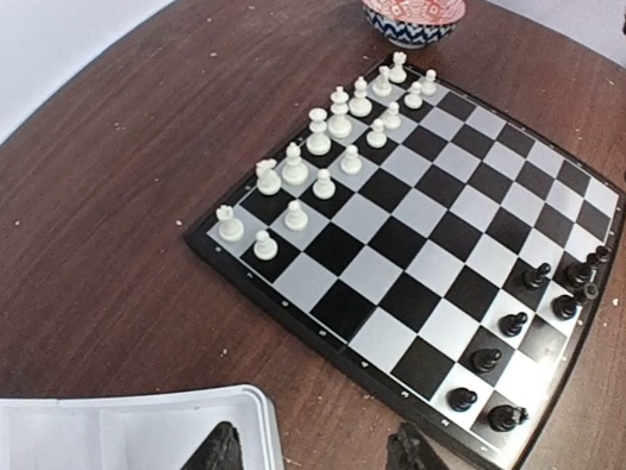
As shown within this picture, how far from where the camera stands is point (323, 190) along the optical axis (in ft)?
0.969

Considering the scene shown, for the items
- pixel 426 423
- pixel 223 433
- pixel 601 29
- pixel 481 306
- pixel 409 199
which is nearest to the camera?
pixel 223 433

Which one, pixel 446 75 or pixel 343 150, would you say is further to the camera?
pixel 446 75

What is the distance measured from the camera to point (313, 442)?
23.1 cm

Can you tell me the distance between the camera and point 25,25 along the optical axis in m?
0.350

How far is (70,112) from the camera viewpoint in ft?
1.270

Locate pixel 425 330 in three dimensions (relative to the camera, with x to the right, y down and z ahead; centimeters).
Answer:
(7.3, 6.1, 24.7)

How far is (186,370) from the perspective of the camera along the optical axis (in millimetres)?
254

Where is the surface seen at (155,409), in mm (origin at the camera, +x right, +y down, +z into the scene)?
(-101, 113, 228)

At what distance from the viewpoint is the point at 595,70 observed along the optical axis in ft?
1.351

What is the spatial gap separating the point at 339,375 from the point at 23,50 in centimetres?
50.0

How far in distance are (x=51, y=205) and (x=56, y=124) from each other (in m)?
0.120

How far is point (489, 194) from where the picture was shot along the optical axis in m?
0.296

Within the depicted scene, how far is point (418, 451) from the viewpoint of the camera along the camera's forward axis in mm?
74

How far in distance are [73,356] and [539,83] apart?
534mm

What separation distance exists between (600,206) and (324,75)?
29.6cm

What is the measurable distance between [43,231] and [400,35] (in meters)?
0.400

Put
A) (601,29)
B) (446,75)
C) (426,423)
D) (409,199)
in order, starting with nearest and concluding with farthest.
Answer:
(426,423) → (409,199) → (446,75) → (601,29)

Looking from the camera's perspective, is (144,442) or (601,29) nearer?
(144,442)

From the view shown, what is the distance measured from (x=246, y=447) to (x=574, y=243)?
28.4 centimetres

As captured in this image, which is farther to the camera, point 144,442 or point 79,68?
point 79,68

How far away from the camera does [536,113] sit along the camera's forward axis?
0.365 metres

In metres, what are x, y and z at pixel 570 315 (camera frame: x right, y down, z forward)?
(0.183, 0.057, 0.241)
